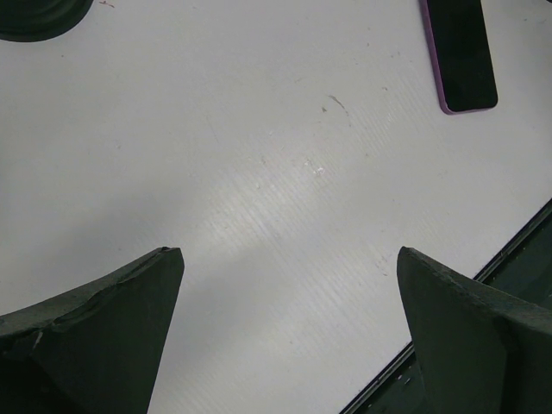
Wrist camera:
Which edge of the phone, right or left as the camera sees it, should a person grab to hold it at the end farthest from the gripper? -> Right.
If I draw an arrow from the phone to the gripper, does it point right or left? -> Left.
